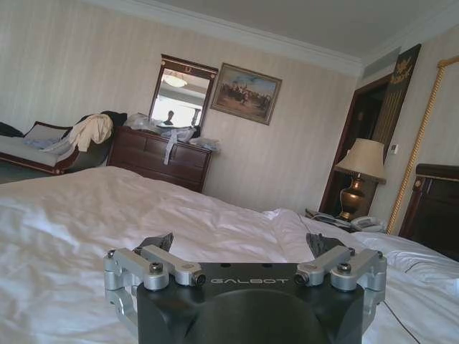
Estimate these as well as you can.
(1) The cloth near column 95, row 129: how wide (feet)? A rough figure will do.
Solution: 1ft
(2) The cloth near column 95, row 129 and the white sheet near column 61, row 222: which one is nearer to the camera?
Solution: the white sheet
